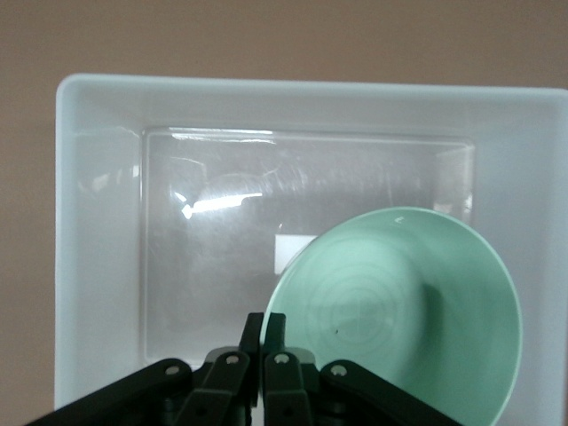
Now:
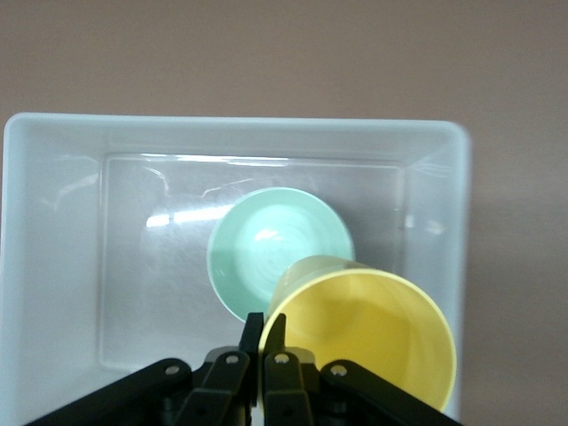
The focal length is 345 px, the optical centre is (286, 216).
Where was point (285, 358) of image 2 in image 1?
on the gripper
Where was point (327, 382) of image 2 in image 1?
on the gripper
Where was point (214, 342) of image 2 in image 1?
hidden
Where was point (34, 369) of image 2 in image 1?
[93, 370]
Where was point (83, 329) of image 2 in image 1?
[131, 325]
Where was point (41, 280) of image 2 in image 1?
[96, 271]
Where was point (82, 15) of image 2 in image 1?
out of view
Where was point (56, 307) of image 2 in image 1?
[109, 301]
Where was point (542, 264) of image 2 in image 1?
out of view
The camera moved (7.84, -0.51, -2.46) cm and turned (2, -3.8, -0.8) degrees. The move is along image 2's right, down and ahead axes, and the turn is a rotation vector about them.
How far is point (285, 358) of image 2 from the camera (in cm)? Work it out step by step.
Match in image 1: it moves with the camera, so can't triangulate
Depth: about 11.8 cm
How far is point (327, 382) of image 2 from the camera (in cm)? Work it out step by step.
Match in image 1: it moves with the camera, so can't triangulate
Depth: about 10.6 cm
